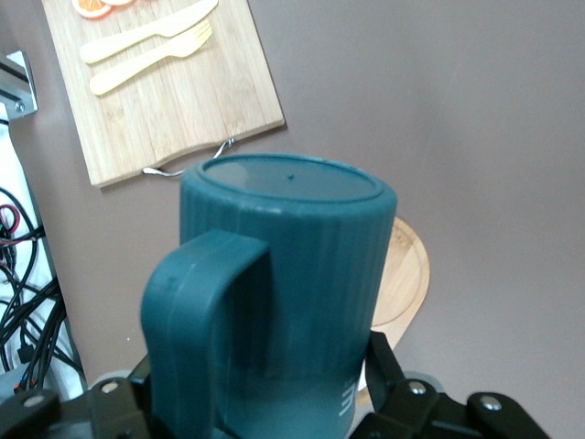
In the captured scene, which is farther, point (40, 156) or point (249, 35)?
point (40, 156)

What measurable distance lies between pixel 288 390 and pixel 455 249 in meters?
0.328

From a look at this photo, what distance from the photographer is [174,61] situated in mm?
414

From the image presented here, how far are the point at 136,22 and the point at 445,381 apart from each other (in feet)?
1.780

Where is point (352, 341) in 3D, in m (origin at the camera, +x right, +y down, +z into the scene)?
(0.021, 0.042, 0.122)

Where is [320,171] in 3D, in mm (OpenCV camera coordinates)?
(11, -18, 137)

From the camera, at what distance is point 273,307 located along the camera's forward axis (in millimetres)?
105

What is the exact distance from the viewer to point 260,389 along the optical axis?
11.4 centimetres

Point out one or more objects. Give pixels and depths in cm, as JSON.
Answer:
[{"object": "cup", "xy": [285, 265], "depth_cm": 10.0}]

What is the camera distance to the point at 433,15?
40.3 centimetres

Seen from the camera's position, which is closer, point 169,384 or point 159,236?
point 169,384

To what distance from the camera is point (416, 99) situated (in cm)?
40.0

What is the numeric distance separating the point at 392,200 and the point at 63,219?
17.62 inches

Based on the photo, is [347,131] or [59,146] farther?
[59,146]

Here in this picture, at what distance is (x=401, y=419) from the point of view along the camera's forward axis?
0.294 ft

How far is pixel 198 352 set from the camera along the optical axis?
8.2 cm

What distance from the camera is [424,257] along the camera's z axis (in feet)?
1.252

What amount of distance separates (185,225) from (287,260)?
36mm
